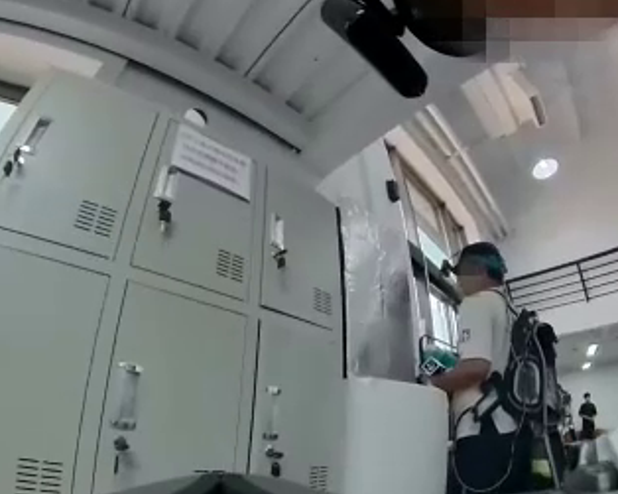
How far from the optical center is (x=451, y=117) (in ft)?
15.524

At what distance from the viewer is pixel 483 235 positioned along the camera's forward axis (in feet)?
22.227

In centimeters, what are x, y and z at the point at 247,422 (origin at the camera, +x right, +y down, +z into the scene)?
(-10.9, 33.9, 50.4)

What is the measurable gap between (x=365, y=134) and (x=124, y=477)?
1.922 m

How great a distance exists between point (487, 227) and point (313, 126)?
6.156 metres

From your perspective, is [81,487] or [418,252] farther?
[418,252]

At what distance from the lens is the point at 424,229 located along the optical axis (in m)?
4.681

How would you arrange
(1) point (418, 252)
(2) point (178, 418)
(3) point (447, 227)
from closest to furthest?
(2) point (178, 418) < (1) point (418, 252) < (3) point (447, 227)

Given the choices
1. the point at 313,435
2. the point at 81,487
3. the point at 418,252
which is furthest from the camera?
the point at 418,252

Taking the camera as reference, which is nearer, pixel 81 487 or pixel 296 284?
pixel 81 487

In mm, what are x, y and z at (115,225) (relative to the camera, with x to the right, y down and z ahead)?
(-347, -57, 480)

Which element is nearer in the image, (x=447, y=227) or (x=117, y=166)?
(x=117, y=166)

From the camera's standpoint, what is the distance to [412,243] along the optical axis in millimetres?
3587

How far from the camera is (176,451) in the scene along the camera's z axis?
381 millimetres

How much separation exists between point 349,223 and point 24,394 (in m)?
1.052

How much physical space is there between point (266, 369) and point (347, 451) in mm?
346

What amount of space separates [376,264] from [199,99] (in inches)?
49.59

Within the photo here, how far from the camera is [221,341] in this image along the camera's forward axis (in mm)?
540

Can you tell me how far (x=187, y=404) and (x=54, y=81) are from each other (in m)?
0.765

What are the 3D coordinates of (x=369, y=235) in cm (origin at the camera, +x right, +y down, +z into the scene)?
(23.0, -4.8, 120.0)

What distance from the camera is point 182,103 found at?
1.441 meters

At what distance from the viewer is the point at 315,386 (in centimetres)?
67.6

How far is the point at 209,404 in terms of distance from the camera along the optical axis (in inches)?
18.30
